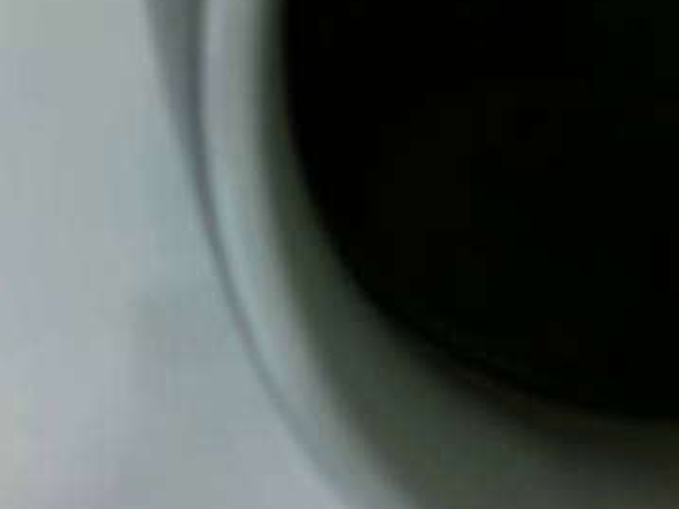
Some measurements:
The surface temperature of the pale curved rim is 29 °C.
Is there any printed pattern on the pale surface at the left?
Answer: No printed pattern shows there; it looks plain and smooth, with only soft, blurry shading.
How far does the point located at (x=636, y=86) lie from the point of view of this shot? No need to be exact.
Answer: 168 mm.
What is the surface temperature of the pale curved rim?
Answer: 29 °C
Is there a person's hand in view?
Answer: No, there is no hand in view.
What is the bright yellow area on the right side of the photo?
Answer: The area on the right isn't bright yellow; it is black, and what it is can't be made out.
